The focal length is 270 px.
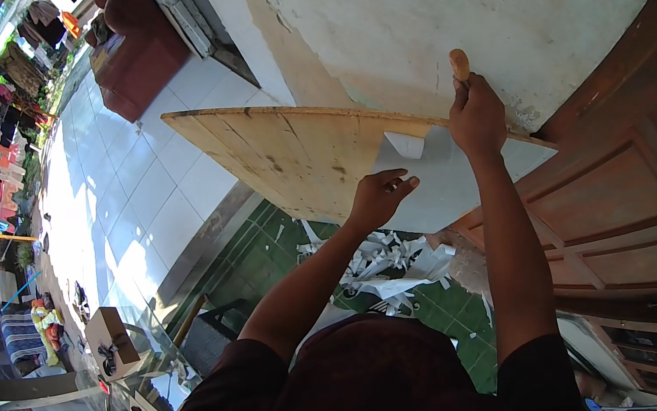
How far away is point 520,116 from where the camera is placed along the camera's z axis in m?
0.36

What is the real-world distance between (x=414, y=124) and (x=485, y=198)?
159mm

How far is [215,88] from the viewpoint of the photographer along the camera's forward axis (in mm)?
1636

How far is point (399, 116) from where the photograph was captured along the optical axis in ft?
1.28

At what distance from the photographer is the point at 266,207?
1573 millimetres

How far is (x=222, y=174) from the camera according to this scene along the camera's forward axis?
147.3cm

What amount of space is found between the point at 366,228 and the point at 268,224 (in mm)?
1240

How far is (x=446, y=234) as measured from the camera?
1396 mm

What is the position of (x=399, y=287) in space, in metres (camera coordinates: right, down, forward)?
(0.373, 0.436, 1.338)

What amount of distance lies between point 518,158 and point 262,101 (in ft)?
4.91

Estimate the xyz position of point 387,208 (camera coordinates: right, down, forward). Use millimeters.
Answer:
(103, 5, 461)

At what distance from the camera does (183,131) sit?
53.8 centimetres

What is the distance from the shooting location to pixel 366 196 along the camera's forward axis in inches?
18.37

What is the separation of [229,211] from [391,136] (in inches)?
46.34

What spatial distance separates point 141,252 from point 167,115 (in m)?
1.45

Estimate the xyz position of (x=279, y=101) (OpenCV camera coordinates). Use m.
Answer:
(-0.303, -0.623, 1.511)

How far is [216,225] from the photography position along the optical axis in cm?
139.0

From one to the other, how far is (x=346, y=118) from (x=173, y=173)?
5.032ft
